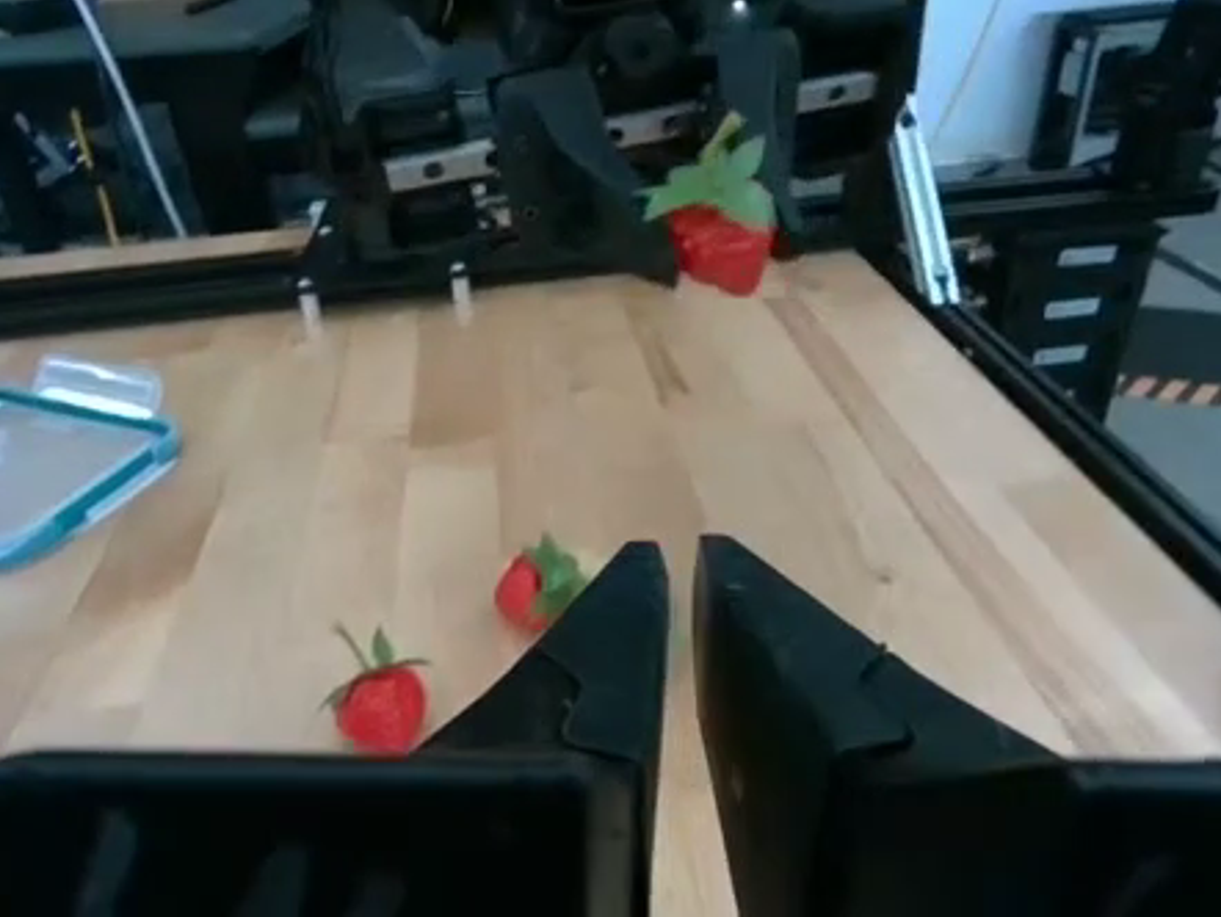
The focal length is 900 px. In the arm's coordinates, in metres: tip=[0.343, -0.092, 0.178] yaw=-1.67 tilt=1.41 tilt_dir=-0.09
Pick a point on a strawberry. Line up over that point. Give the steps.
Strawberry: at (379, 700)
Going straight down, the gripper lands: below the picture
Error right in the picture ≈ -0.091 m
Error up in the picture ≈ 0.135 m
Picture right, in the arm's axes = (cos(yaw), sin(yaw)) = (cos(-1.67), sin(-1.67)) = (-0.099, -0.995)
Picture up, in the arm's axes = (-sin(yaw), cos(yaw)) = (0.995, -0.099)
Move = error right × picture right + error up × picture up = -0.091 × (-0.099, -0.995) + 0.135 × (0.995, -0.099) = (0.143, 0.077) m
New position = tip + move = (0.343, -0.092) + (0.143, 0.077) = (0.486, -0.015) m
Distance to move = √(0.143² + 0.077²) = 0.162 m
Lined up already (within 0.02 m)? 0.162 ≥ 0.02, so no
